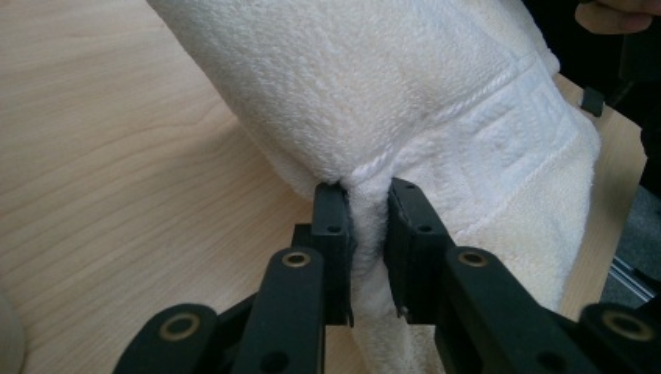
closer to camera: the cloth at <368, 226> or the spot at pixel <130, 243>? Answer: cloth at <368, 226>
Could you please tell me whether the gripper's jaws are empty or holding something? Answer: Holding something
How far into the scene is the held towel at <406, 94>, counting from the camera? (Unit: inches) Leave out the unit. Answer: 4.4
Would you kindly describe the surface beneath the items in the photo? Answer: It is a light-coloured tabletop with a wood grain.
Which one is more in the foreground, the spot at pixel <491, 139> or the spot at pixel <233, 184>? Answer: spot at pixel <491, 139>
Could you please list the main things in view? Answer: White towel, black gripper, wooden table, part of a hand
